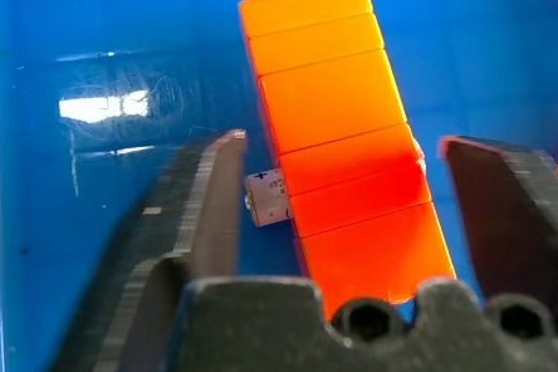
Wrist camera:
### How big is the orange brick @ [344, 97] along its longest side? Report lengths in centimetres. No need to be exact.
3 cm

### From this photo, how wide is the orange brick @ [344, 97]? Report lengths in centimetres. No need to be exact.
2 cm

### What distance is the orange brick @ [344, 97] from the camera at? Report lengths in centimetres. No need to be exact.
12 cm

